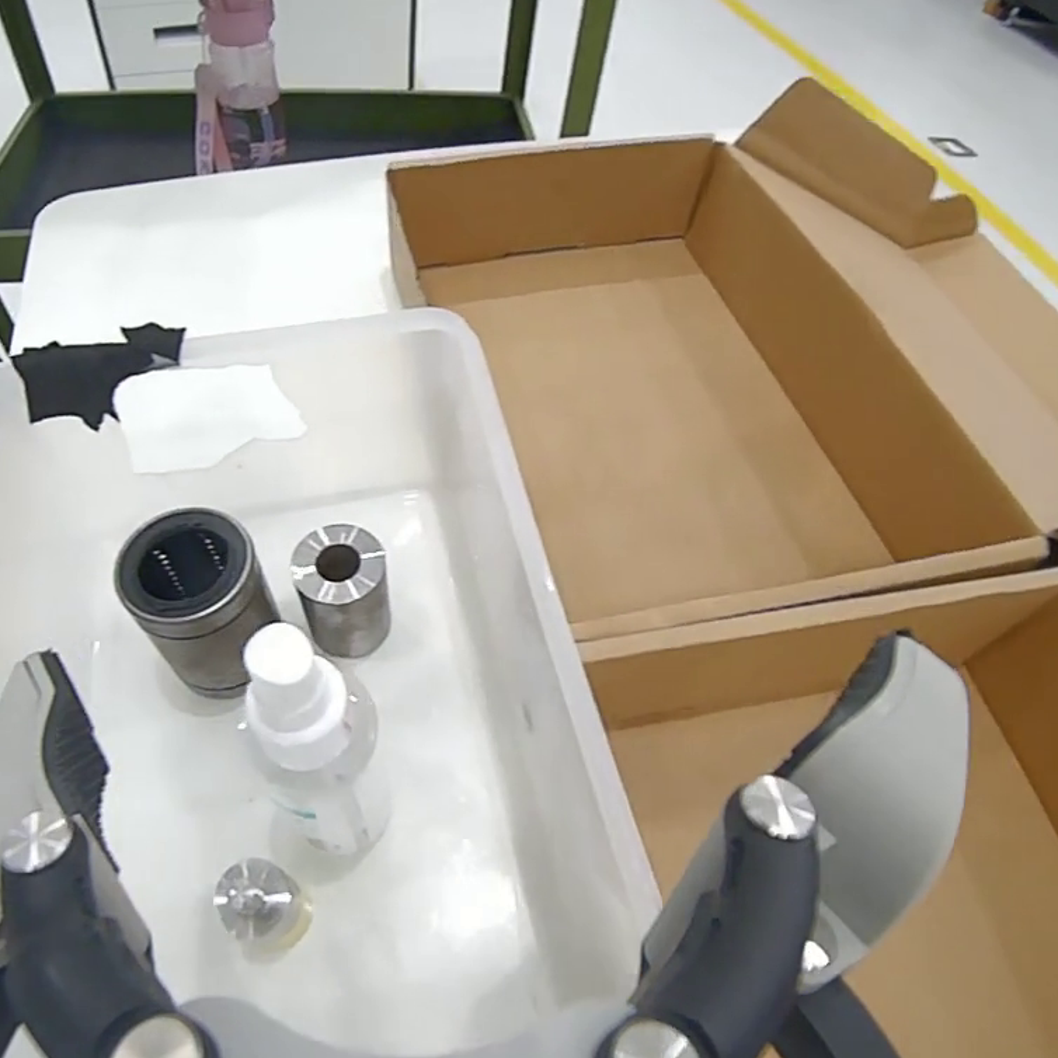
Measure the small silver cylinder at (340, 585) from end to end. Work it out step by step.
Physical size ≈ 5.8 cm
Edge pixels: (335, 523), (346, 656)
Apparent size = √((346 − 335)² + (656 − 523)²) = 133 px
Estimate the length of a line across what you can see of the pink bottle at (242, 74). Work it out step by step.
Physical size ≈ 8.6 cm
Edge pixels: (198, 74), (275, 74)
Apparent size = 275 − 198 = 77 px
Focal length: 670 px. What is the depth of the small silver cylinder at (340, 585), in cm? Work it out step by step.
Distance = focal length × physical size ÷ apparent size = 670 × 5.8 ÷ 133 = 29.2 cm
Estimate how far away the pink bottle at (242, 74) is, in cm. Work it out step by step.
Distance = focal length × physical size ÷ apparent size = 670 × 8.6 ÷ 77 = 74.8 cm
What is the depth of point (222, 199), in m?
0.486
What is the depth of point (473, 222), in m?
0.419
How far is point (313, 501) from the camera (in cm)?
34.2
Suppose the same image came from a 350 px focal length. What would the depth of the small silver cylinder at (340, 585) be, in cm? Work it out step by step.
Distance = focal length × physical size ÷ apparent size = 350 × 5.8 ÷ 133 = 15.3 cm
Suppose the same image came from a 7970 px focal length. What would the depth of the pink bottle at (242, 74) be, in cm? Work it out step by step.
Distance = focal length × physical size ÷ apparent size = 7970 × 8.6 ÷ 77 = 890.2 cm
